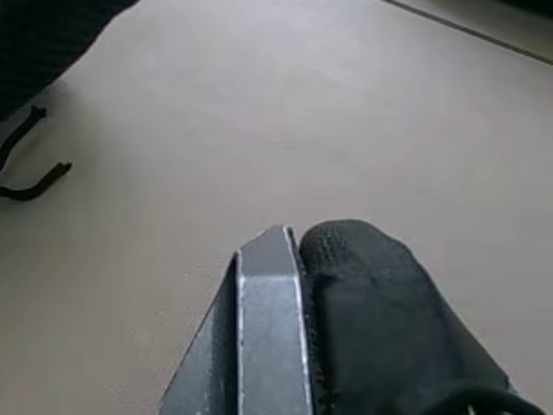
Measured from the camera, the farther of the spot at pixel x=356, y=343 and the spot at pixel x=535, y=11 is the spot at pixel x=535, y=11.
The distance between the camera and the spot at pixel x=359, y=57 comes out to 0.214 m.
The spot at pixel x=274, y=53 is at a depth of 0.213 m.
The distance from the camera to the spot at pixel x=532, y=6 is 0.228 m.
